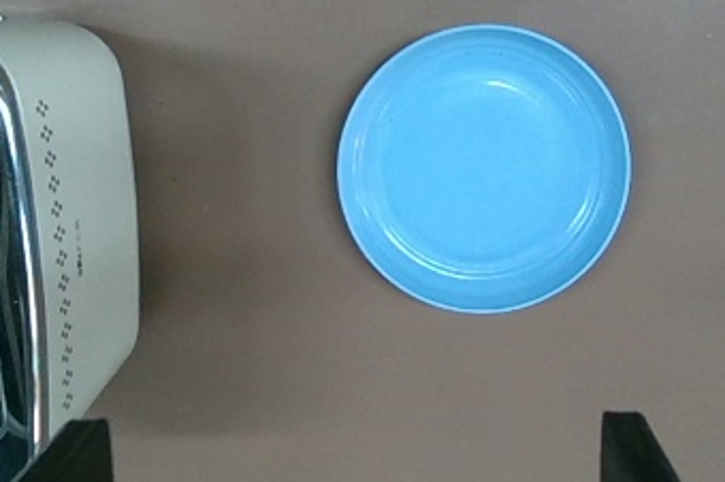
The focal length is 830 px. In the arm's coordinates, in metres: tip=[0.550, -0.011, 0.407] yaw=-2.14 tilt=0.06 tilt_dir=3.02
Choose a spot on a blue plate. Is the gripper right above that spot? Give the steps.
Blue plate: pixel (482, 169)
Spot straight below the gripper: (385, 132)
Offset right in the image: about 0.068 m
Offset up in the image: about -0.028 m
Image right, in the arm's axes = (cos(yaw), sin(yaw)) = (cos(-2.14), sin(-2.14)) = (-0.539, -0.842)
Image up, in the arm's axes = (-sin(yaw), cos(yaw)) = (0.842, -0.539)
Move = offset right * image right + offset up * image up = 0.068 * (-0.539, -0.842) + (-0.028) * (0.842, -0.539) = (-0.060, -0.042) m
Goal = tip + move = (0.550, -0.011) + (-0.060, -0.042) = (0.490, -0.053) m
Distance to move = sqrt((-0.060)^2 + (-0.042)^2) = 0.073 m
Lined up (within 0.02 m)? 0.073 >= 0.02, so no
